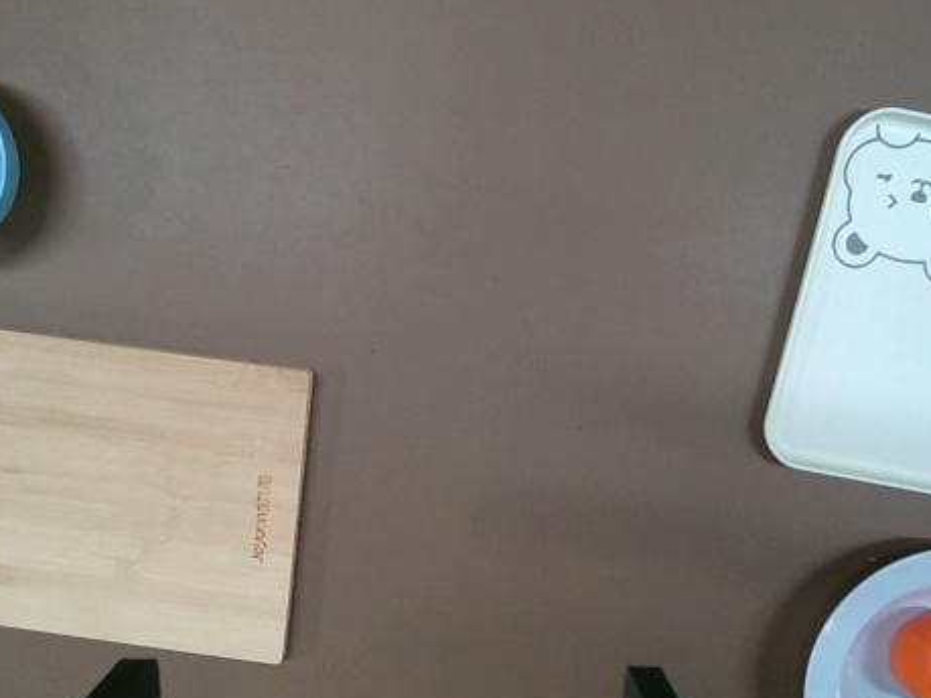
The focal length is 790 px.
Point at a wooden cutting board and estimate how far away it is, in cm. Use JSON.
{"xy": [132, 473], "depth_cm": 60.1}
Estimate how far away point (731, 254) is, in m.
0.578
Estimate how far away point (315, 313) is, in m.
0.590
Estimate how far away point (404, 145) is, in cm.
56.8
